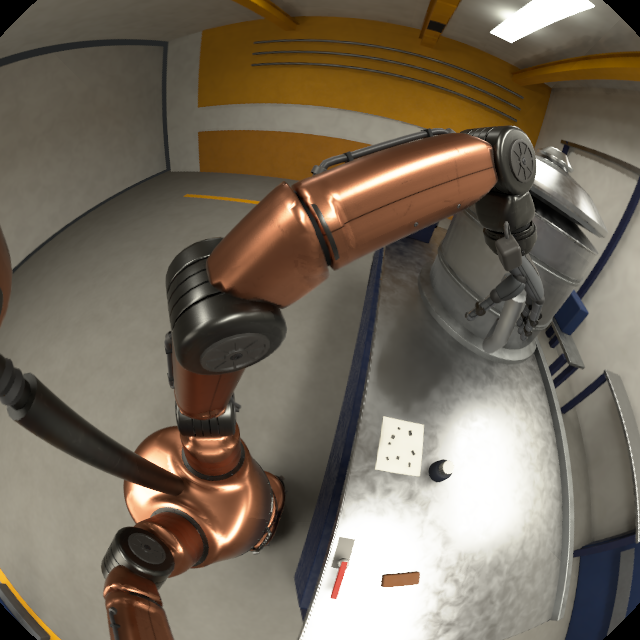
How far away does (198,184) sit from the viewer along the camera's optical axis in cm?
503.3

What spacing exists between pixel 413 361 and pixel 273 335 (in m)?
1.079

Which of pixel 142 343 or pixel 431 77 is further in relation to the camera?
pixel 431 77

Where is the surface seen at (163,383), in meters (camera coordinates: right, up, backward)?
(-1.269, -0.515, -1.780)

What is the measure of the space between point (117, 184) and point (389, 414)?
7867 millimetres

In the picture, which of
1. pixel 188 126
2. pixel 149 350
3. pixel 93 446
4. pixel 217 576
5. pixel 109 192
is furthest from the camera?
pixel 188 126

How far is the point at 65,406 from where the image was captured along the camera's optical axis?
0.534 ft

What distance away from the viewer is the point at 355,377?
4.346 ft

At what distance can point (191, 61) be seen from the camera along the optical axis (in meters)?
3.515

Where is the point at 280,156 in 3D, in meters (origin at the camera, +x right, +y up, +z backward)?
(-0.941, 3.893, -5.232)

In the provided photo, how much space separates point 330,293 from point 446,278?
62.03 inches

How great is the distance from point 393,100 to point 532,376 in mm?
5492

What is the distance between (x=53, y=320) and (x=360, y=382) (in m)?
3.533

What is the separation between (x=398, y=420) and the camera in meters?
0.927

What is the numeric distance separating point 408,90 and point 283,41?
2.854 metres

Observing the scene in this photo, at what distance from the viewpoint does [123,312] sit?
2.203 meters

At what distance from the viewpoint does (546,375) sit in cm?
111.1

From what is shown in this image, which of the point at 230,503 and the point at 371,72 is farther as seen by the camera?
the point at 371,72

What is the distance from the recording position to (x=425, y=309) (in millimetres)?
1423

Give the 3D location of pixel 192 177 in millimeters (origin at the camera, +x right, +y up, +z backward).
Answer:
(-3343, 3737, -5462)

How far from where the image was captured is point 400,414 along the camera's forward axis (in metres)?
0.955

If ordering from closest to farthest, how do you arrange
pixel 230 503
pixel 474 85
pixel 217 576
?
1. pixel 230 503
2. pixel 217 576
3. pixel 474 85

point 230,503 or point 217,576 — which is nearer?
point 230,503
